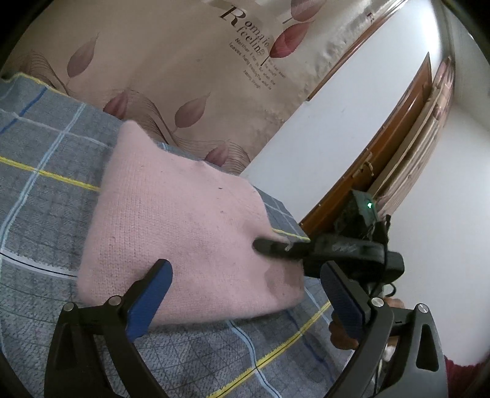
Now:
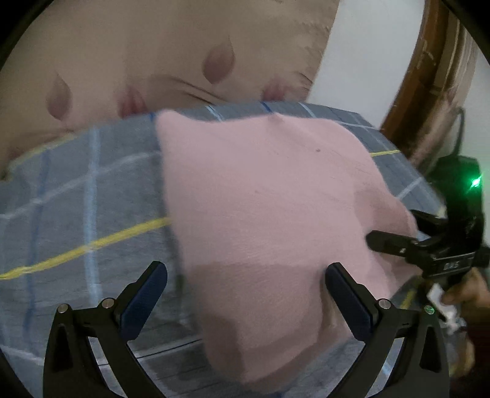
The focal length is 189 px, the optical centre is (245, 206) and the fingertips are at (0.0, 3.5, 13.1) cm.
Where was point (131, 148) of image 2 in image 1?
[98, 134]
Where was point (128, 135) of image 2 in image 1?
[101, 125]
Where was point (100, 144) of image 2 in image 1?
[79, 116]
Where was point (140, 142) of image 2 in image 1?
[105, 134]
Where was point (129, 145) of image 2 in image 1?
[98, 131]
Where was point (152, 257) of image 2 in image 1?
[78, 204]
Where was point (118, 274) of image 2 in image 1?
[47, 199]
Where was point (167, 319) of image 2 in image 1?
[66, 248]
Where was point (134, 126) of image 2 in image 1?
[108, 121]
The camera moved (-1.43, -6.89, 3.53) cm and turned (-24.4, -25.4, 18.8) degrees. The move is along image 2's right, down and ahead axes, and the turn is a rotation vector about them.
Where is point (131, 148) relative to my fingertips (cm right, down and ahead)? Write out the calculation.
In image 1: (98, 134)
Lens distortion: too large to triangulate
Estimated depth ≈ 21.7 cm
Right of the camera ≈ -15.8 cm
Down from the camera ≈ -8.0 cm
Offset = (right, down, depth) − fingertips = (-15.8, -8.0, 21.7) − (0.0, 3.5, 13.1) = (-15.8, -11.5, 8.6) cm
Between the fingers? no
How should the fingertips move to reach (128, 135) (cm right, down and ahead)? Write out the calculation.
In image 1: (101, 125)
Lens distortion: too large to triangulate
Estimated depth ≈ 22.6 cm
Right of the camera ≈ -17.3 cm
Down from the camera ≈ -10.5 cm
Offset = (right, down, depth) − fingertips = (-17.3, -10.5, 22.6) − (0.0, 3.5, 13.1) = (-17.3, -14.0, 9.5) cm
Between the fingers? no
